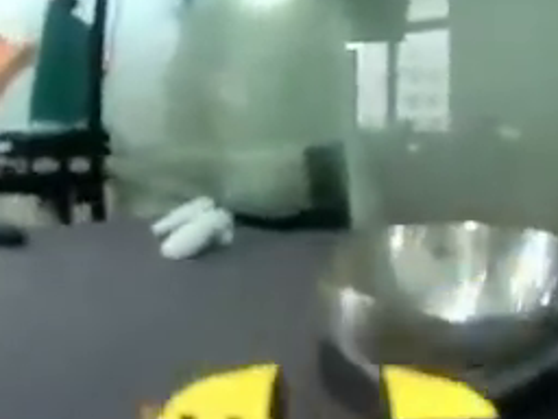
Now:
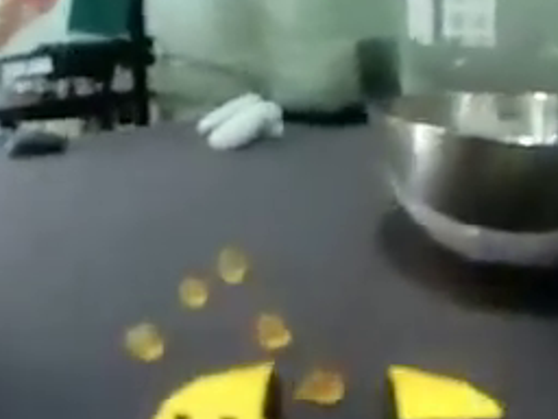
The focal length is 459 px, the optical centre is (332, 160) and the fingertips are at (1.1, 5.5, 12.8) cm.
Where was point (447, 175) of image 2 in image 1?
[377, 321]
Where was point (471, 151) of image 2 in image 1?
[403, 295]
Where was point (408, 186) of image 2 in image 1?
[336, 332]
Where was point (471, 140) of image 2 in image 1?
[404, 284]
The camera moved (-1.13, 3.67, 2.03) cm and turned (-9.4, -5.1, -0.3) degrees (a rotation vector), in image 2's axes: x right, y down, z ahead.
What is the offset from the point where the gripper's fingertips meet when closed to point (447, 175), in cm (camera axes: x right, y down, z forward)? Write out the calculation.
Match in image 1: (377, 321)
Lens distortion: too large to triangulate
Depth by eye ~ 20.3 cm
Right of the camera = (x - centre x) * depth / focal length = (447 - 332) * 20.3 / 459 = 5.1 cm
Down from the camera = (y - centre y) * depth / focal length = (175 - 160) * 20.3 / 459 = 0.7 cm
From the fingertips = (right, down, depth) - fingertips = (5.1, 0.7, 20.3) - (1.1, 5.5, 12.8) = (4.0, -4.8, 7.5) cm
If I closed now, would that point be between the fingertips? no
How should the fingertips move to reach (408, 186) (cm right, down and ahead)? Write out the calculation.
Match in image 1: (336, 332)
Lens distortion: too large to triangulate
Depth by eye ~ 23.4 cm
Right of the camera = (x - centre x) * depth / focal length = (408 - 332) * 23.4 / 459 = 3.9 cm
Down from the camera = (y - centre y) * depth / focal length = (186 - 160) * 23.4 / 459 = 1.3 cm
From the fingertips = (right, down, depth) - fingertips = (3.9, 1.3, 23.4) - (1.1, 5.5, 12.8) = (2.8, -4.2, 10.6) cm
If I closed now, would that point be between the fingertips? no
